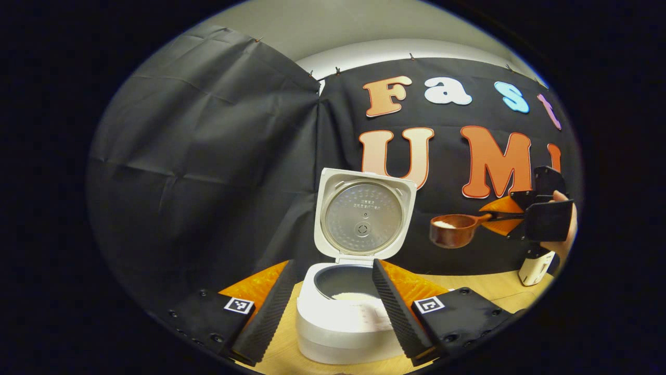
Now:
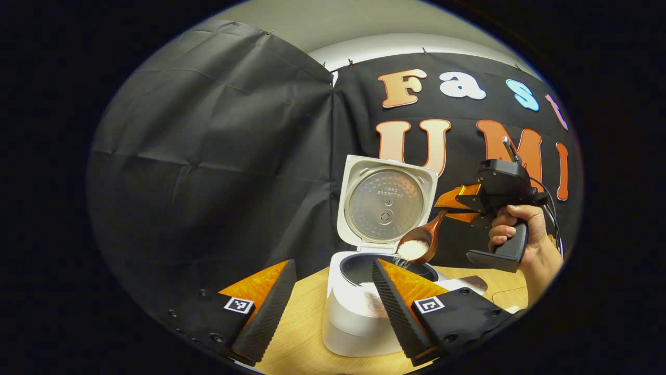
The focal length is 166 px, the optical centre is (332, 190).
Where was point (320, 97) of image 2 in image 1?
[306, 107]
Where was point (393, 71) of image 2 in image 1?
[379, 78]
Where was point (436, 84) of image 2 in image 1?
[421, 90]
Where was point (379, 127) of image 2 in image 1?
[362, 137]
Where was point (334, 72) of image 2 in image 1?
[321, 80]
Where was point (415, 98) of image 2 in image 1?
[399, 106]
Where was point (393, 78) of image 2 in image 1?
[378, 86]
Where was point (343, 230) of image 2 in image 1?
[320, 243]
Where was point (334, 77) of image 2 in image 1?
[321, 86]
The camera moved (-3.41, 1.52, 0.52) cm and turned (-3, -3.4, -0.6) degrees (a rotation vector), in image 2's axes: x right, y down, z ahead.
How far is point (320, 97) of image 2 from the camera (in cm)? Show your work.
Match in image 1: (306, 107)
Lens distortion: too large to triangulate
Depth ≈ 92.2 cm
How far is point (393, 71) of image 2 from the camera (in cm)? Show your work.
Match in image 1: (379, 78)
Lens distortion: too large to triangulate
Depth ≈ 74.1 cm
